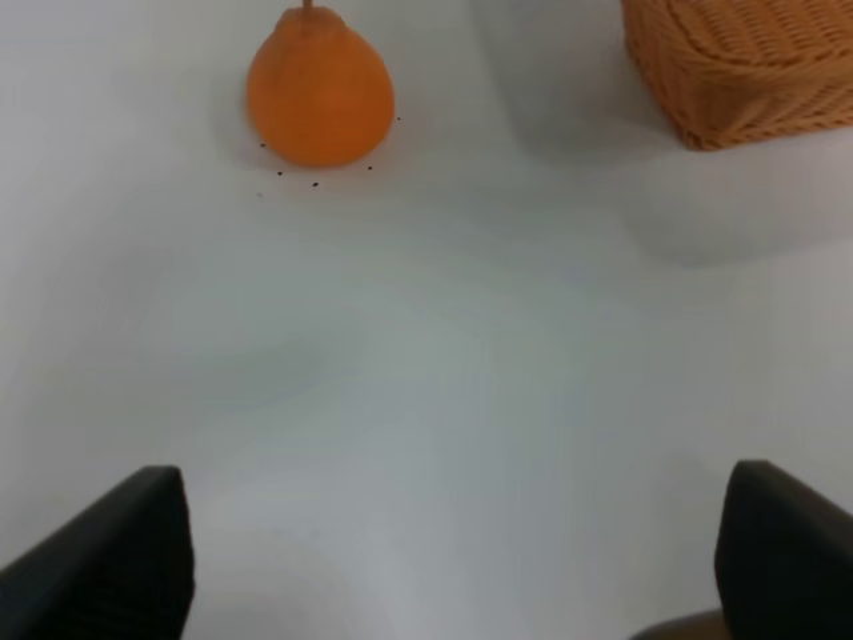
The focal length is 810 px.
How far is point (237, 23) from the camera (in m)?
0.556
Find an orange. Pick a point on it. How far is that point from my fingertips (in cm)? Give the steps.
Where the fingertips would meet: at (456, 522), depth ≈ 12.4 cm
Orange: at (320, 88), depth ≈ 42.7 cm
Ahead = object depth − fingertip depth = 42.7 − 12.4 = 30.3 cm
Right of the fingertips ≈ -6.3 cm
Down from the fingertips ≈ -15.4 cm
Total distance = √(ahead² + right² + down²) = √(30.3² + (-6.3)² + (-15.4)²) = 34.6 cm
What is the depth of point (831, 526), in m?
0.099
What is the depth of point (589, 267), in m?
0.433
